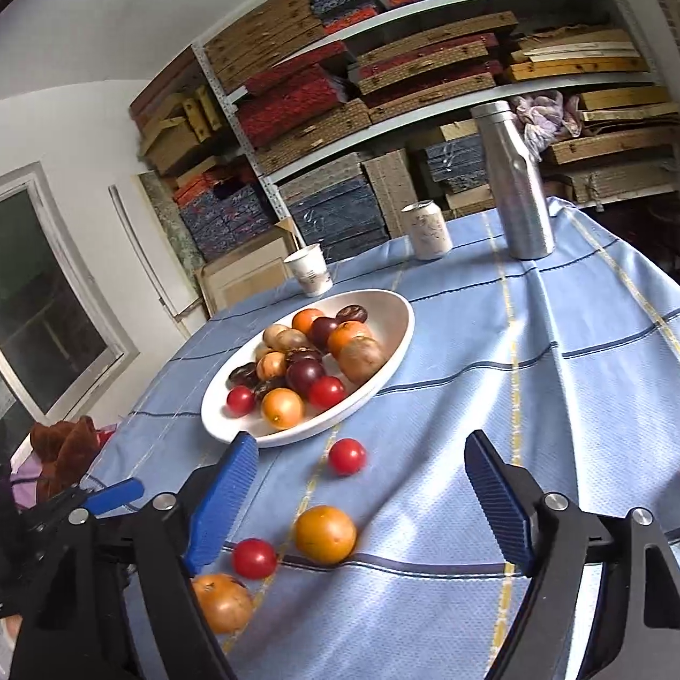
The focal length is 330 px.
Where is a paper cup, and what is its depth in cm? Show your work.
Location: (308, 267)
Opposite edges: (297, 279), (325, 263)
Size in the image = √((325 − 297)² + (279 − 263)²) = 32 px
Physical size ≈ 5.9 cm
Distance from the camera = focal length × physical size / size in the image = 330 × 5.9 / 32 = 60.8 cm
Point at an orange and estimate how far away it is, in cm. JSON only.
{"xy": [326, 533], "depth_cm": 16.7}
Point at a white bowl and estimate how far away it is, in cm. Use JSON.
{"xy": [391, 316], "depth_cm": 36.9}
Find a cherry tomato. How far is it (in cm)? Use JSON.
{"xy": [254, 558], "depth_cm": 17.1}
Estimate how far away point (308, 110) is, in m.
1.031
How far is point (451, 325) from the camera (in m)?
0.341
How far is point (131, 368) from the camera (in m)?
1.254
